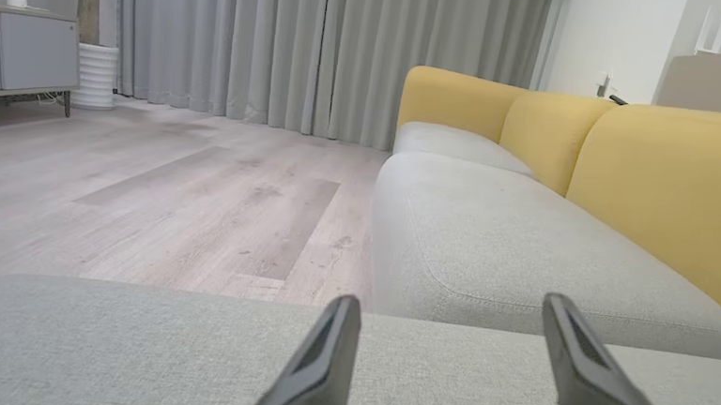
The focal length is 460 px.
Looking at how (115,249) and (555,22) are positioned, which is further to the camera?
(555,22)

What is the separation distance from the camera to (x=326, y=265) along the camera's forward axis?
1415 mm

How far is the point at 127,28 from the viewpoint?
12.084 ft

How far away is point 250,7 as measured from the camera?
359.5cm

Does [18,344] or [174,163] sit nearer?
[18,344]

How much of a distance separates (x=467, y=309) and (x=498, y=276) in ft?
0.247

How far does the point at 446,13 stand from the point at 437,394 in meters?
3.580

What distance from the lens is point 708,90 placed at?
4.503 feet

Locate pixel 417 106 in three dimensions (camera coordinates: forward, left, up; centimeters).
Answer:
(289.6, -35.2, 58.3)

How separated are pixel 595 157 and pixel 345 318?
1.547m

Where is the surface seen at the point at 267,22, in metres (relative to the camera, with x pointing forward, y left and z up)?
(3.608, 0.633, 1.252)

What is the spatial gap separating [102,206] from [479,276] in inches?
53.51

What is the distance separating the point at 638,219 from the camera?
1071 mm

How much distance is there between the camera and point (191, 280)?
47.05 inches

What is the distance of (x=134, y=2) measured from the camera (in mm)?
3640

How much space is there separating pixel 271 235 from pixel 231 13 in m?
2.553

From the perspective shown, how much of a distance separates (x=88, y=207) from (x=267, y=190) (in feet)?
2.197

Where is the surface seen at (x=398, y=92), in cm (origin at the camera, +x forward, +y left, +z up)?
(364.7, -30.0, 83.0)

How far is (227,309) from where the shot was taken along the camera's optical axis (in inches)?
15.78

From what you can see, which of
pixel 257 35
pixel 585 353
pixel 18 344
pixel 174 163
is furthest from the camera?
pixel 257 35

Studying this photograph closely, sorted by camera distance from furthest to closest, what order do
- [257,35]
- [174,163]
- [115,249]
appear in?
[257,35]
[174,163]
[115,249]

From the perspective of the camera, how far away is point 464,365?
0.338 m

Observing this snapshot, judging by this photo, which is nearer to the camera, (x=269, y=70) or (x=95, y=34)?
(x=95, y=34)
